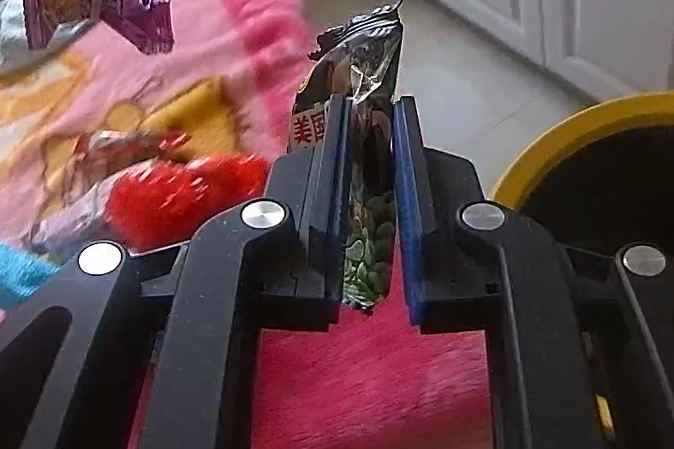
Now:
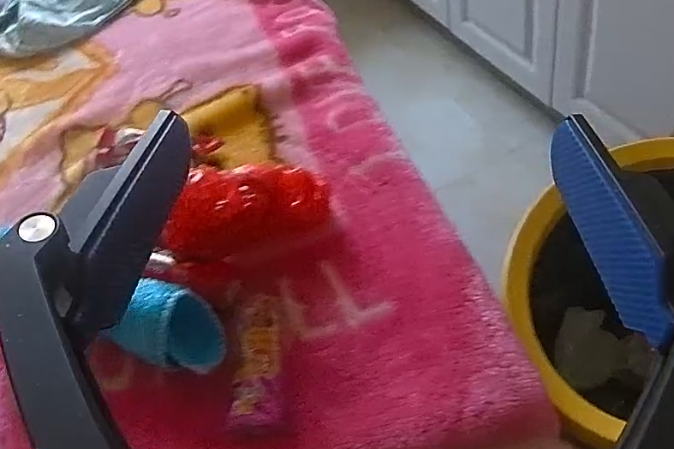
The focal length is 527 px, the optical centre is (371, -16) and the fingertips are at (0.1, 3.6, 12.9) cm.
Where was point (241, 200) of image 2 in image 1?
[193, 194]
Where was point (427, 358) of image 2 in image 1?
[387, 343]
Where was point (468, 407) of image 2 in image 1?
[426, 393]
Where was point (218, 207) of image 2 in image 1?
[167, 203]
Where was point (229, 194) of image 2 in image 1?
[178, 189]
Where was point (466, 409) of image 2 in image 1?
[425, 394]
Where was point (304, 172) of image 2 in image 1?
[261, 160]
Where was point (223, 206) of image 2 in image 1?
[172, 200]
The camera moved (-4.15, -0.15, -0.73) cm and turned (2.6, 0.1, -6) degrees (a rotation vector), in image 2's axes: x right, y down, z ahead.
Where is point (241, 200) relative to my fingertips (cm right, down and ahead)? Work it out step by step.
Same point in image 1: (193, 194)
Lens distortion: too large to triangulate
Estimated depth ≈ 27.4 cm
Right of the camera ≈ -7.4 cm
Down from the camera ≈ 12.3 cm
From the fingertips = (right, down, depth) - fingertips = (-7.4, 12.3, 27.4) - (0.1, 3.6, 12.9) = (-7.5, 8.7, 14.5) cm
If I closed now, would that point be between the fingertips? no
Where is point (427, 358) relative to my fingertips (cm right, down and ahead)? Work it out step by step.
Same point in image 1: (387, 343)
Lens distortion: too large to triangulate
Estimated depth ≈ 22.1 cm
Right of the camera ≈ 2.9 cm
Down from the camera ≈ 19.4 cm
From the fingertips = (right, down, depth) - fingertips = (2.9, 19.4, 22.1) - (0.1, 3.6, 12.9) = (2.8, 15.8, 9.2) cm
If I closed now, would that point be between the fingertips? no
